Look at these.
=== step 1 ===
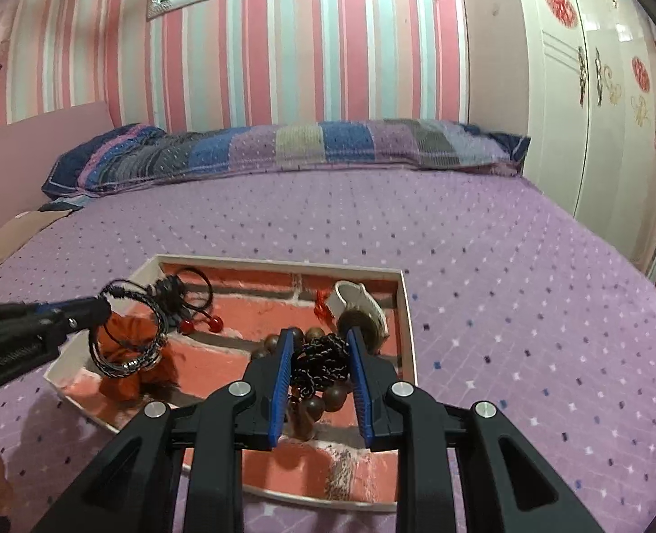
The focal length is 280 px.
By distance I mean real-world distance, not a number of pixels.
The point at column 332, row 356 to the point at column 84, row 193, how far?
55.0 in
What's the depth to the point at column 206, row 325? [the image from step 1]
10.9 in.
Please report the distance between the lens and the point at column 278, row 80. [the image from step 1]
About 49.6 in.
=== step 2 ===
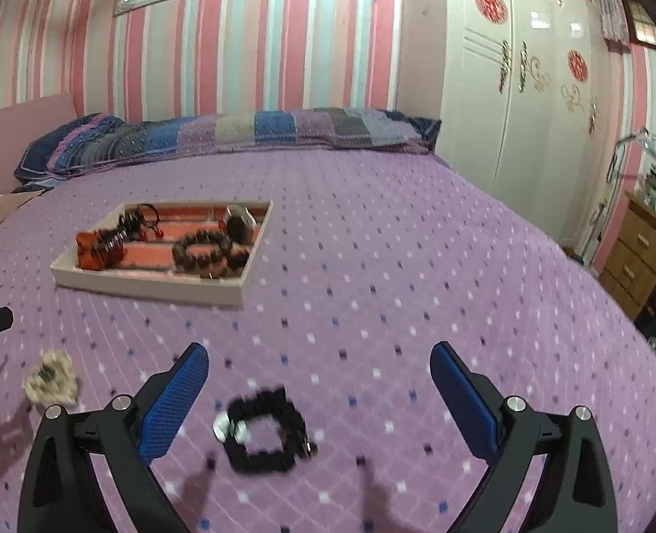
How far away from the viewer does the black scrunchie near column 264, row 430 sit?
I'd estimate 7.0 in.
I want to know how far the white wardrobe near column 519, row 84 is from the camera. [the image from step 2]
It's about 37.1 in away.
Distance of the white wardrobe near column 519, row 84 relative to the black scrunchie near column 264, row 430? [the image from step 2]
About 65.8 in, straight-line.
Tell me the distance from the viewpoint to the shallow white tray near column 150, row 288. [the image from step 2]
11.0 in from the camera.
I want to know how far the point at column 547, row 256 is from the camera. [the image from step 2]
About 17.6 in.
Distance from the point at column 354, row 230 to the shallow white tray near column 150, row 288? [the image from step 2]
About 12.8 in.
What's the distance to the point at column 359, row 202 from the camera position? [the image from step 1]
That's 23.5 in.
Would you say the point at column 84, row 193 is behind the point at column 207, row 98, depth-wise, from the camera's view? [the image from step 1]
No
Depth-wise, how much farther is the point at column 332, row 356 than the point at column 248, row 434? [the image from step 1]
The point at column 332, row 356 sits 2.1 in further back.
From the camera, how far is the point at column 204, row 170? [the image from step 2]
I'd say 30.0 in.
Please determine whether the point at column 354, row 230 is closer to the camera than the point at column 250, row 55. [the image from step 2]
Yes
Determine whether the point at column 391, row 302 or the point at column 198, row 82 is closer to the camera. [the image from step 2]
It looks like the point at column 391, row 302 is nearer.
